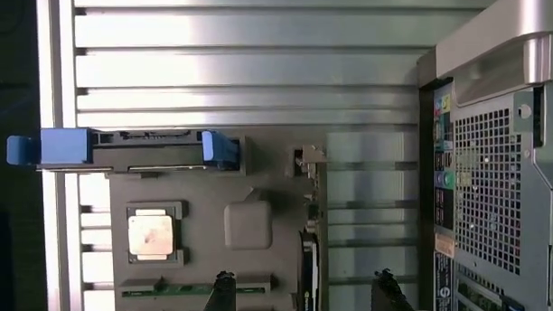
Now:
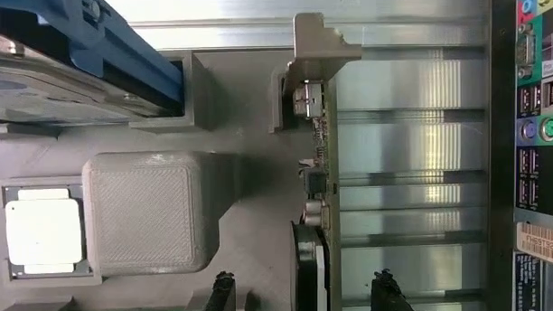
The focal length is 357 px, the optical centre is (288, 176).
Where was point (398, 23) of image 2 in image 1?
[365, 109]
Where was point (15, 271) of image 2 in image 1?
[132, 258]
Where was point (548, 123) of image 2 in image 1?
[447, 176]
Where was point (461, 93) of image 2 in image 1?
[404, 152]
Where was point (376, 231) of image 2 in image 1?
[350, 237]
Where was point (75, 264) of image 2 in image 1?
[168, 255]
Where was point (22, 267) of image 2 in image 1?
[136, 255]
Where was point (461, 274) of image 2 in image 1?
[404, 265]
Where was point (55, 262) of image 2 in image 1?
[156, 253]
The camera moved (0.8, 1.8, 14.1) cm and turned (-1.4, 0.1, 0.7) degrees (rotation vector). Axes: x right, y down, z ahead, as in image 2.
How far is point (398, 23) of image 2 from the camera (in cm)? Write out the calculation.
Match in image 1: (365, 109)
Lens distortion: small
Corrected for the turn = (365, 109) rotated by (1.4, -0.1, -0.7) degrees = (364, 99)
Shift in y = 99 - 23 = 76 px
Pixels from centre = 99 - 176 = -77 px
Depth = (focal length * move down - pixels from centre * move ahead) / shift = (357 * 1.8 - (-77) * 14.1) / 76 = (642.6 - (-1085.7)) / 76 = 1728.3 / 76 = 22.7 cm
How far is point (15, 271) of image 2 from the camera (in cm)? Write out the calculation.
Match in image 1: (132, 258)
Lens distortion: small
Corrected for the turn = (132, 258) rotated by (1.4, -0.1, -0.7) degrees = (133, 251)
Shift in x = 133 - 15 = 118 px
Pixels from centre = 133 - 288 = -155 px
Depth = (focal length * move right - pixels from centre * move ahead) / shift = (357 * 0.8 - (-155) * 14.1) / 118 = (285.6 - (-2185.5)) / 118 = 2471.1 / 118 = 20.9 cm
